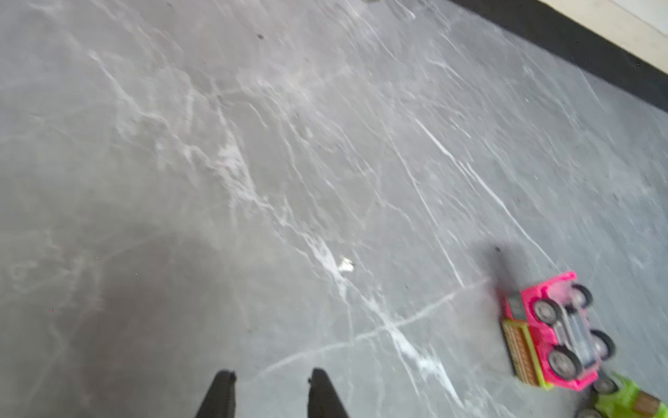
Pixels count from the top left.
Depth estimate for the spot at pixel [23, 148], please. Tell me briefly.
The camera is separated from the spot at pixel [23, 148] by 111 millimeters.
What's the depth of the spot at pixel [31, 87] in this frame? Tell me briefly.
Measured from the camera, the spot at pixel [31, 87] is 115 millimeters away.
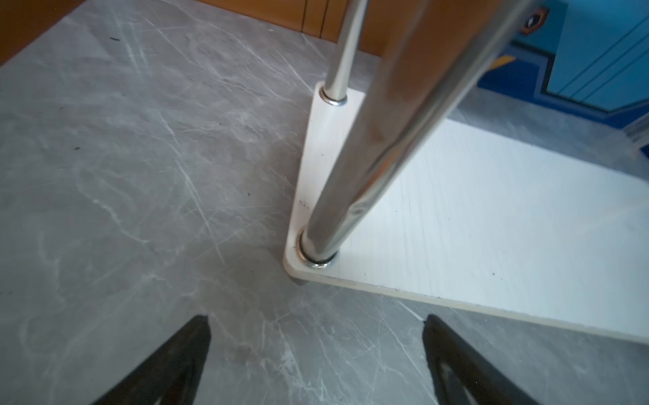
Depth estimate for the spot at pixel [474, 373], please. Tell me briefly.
The camera is separated from the spot at pixel [474, 373] by 66 millimeters.
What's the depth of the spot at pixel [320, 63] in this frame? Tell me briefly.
Measured from the camera, the spot at pixel [320, 63] is 387 millimeters away.
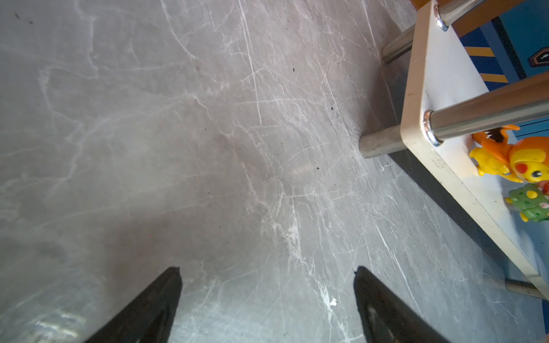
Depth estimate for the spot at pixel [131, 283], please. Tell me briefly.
The camera is separated from the spot at pixel [131, 283] by 105 millimeters.
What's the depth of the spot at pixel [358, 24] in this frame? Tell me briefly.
Measured from the camera, the spot at pixel [358, 24] is 263 millimeters away.
